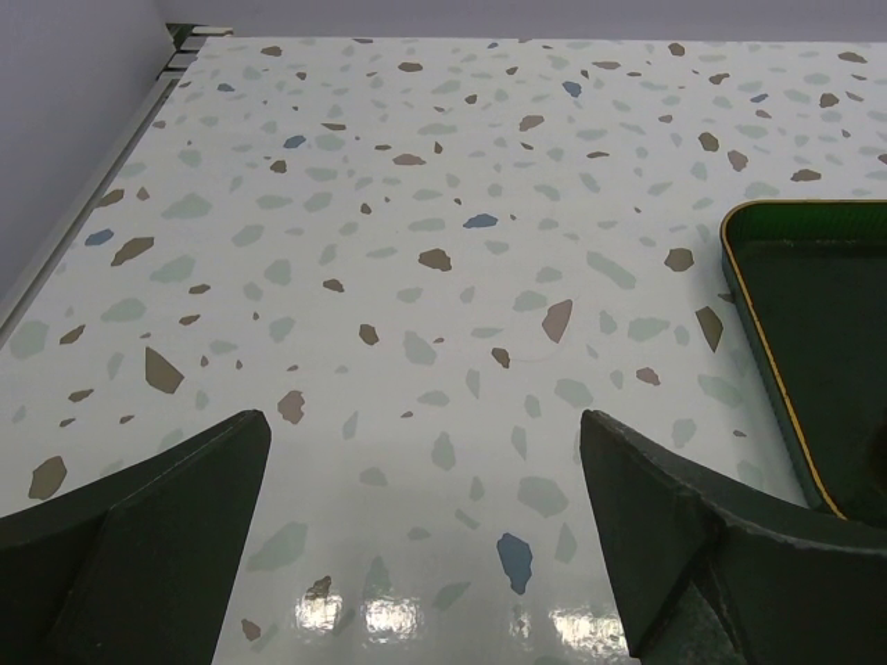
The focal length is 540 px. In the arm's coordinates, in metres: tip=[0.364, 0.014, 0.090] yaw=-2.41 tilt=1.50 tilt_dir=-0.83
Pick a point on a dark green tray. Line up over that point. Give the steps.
Dark green tray: at (805, 262)
Where the gripper would land: (439, 522)
Error right in the image ≈ 0.193 m
Error up in the image ≈ 0.132 m
Image right, in the arm's axes = (cos(yaw), sin(yaw)) = (cos(-2.41), sin(-2.41)) = (-0.744, -0.668)
Image up, in the arm's axes = (-sin(yaw), cos(yaw)) = (0.668, -0.744)
Move = error right × image right + error up × image up = 0.193 × (-0.744, -0.668) + 0.132 × (0.668, -0.744) = (-0.055, -0.227) m
Target = tip + move = (0.364, 0.014) + (-0.055, -0.227) = (0.309, -0.213) m
Distance to move = √((-0.055)² + (-0.227)²) = 0.234 m
Lined up before the move (within 0.02 m)? 0.234 ≥ 0.02, so no
